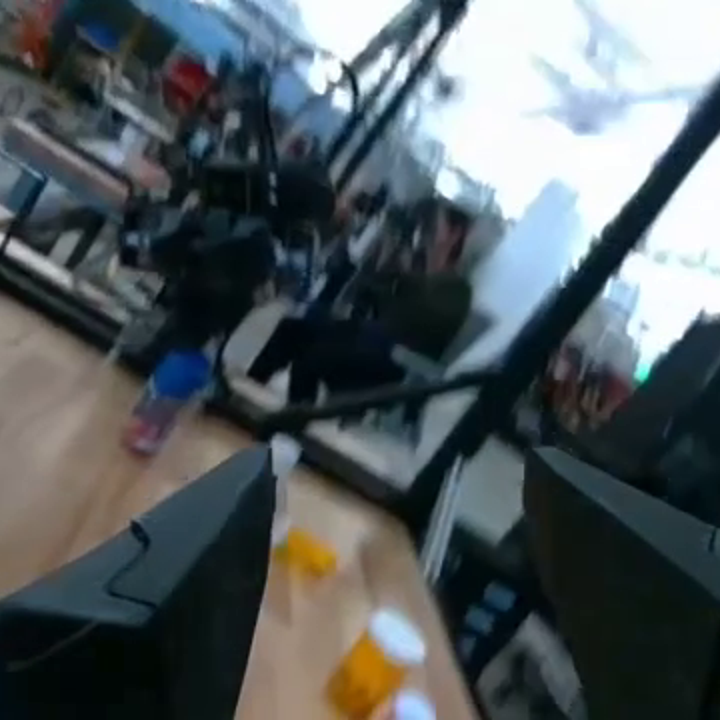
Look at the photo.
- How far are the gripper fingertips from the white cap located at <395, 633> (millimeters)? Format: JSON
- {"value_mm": 383}
